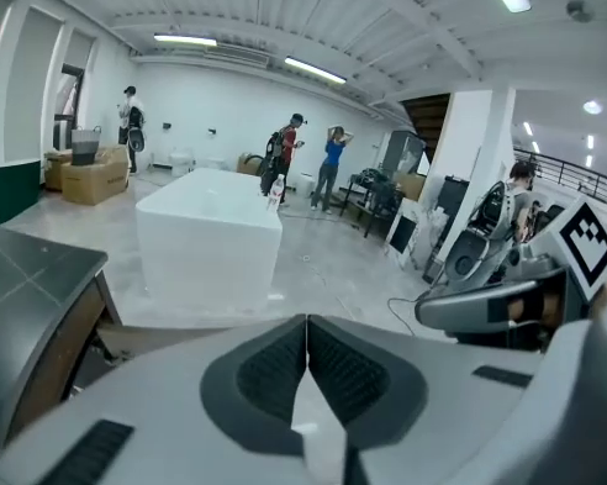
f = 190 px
Which is the more distant of the spot at pixel x=333, y=280 and the spot at pixel x=290, y=199?
the spot at pixel x=290, y=199

Seen from the camera, which is farther off, the spot at pixel x=216, y=82 or the spot at pixel x=311, y=273?
the spot at pixel x=216, y=82

Guess how far the spot at pixel x=375, y=246 is from the lens. (Unit: metres)
2.67m

Could you work out the distance between the spot at pixel x=216, y=82 and the spot at pixel x=311, y=273, in metres?
4.55m

